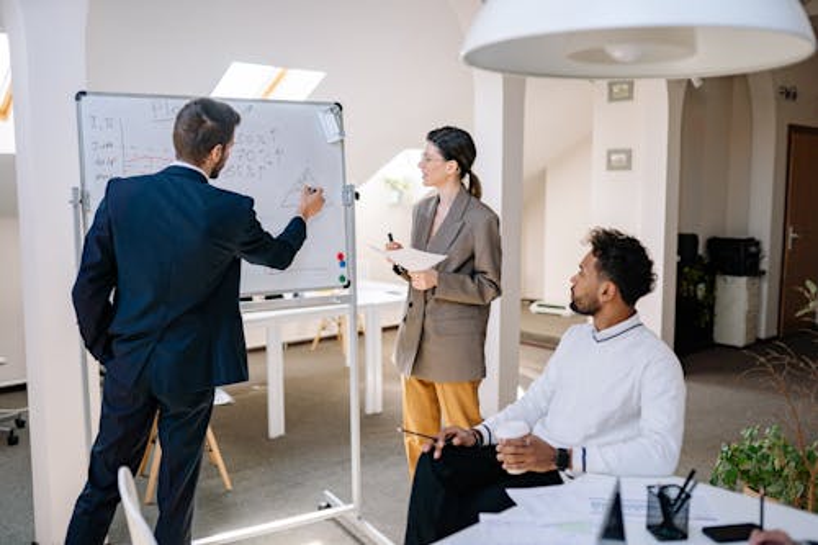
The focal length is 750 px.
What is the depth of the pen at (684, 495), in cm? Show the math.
Edges: (691, 481), (677, 512)
Real span across the view ≈ 6.4 cm
Span in pixels = √((691 − 677)² + (512 − 481)²) = 34 px
Distance from the camera = focal length × real span / span in pixels = 750 × 6.4 / 34 = 141.2 cm
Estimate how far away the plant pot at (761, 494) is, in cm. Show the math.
Edges: (741, 490), (780, 500)
Real span across the view ≈ 13.0 cm
Span in pixels = √((780 − 741)² + (500 − 490)²) = 40 px
Distance from the camera = focal length × real span / span in pixels = 750 × 13.0 / 40 = 243.8 cm
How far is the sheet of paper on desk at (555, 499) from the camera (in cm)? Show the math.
Edges: (508, 495), (616, 481)
Real span across the view ≈ 21.9 cm
Span in pixels = √((616 − 508)² + (495 − 481)²) = 109 px
Distance from the camera = focal length × real span / span in pixels = 750 × 21.9 / 109 = 150.7 cm
